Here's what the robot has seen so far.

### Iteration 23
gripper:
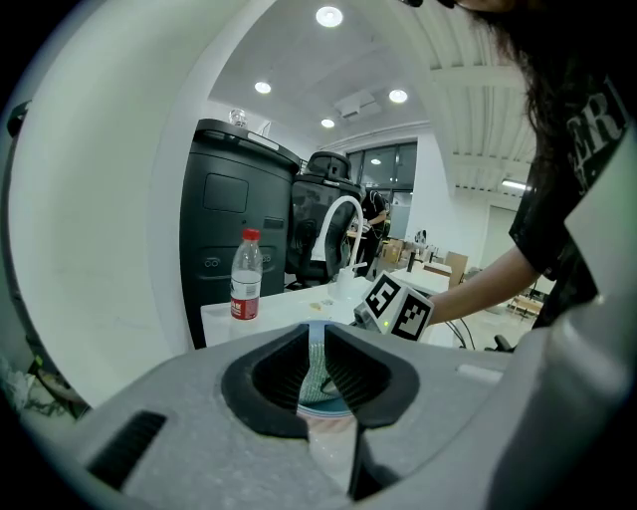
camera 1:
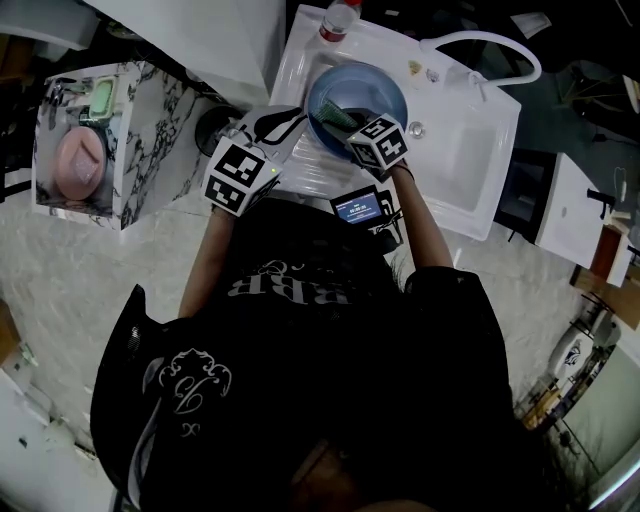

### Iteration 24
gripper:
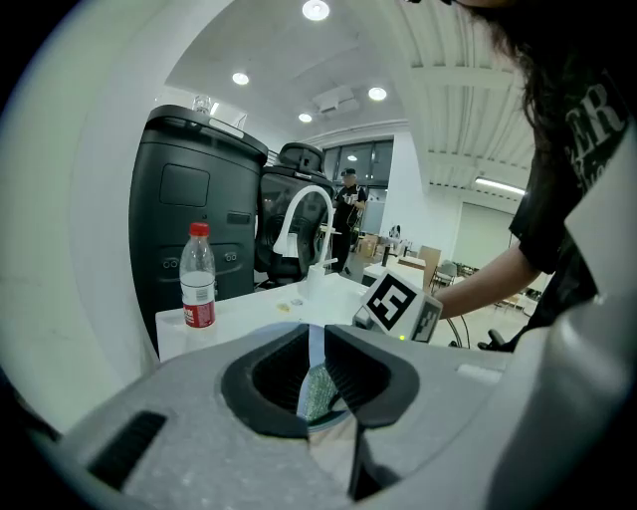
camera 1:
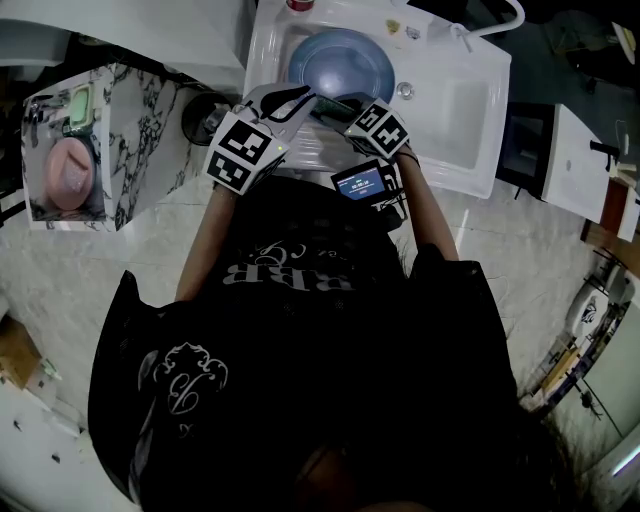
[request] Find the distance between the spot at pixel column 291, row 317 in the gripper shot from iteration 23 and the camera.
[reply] Its depth is about 39.4 cm.
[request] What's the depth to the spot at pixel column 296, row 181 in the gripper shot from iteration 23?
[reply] Its depth is about 86.6 cm.
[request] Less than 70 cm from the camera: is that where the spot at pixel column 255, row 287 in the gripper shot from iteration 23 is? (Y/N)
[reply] Y
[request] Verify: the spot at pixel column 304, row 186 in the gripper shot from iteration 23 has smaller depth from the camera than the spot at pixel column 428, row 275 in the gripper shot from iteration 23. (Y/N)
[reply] Y
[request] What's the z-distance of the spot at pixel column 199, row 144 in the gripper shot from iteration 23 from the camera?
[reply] I'd estimate 35.2 cm.
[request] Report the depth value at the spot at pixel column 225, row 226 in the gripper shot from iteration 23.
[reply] It's 49.5 cm away.
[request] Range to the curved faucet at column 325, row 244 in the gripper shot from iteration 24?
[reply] 50.7 cm from the camera.
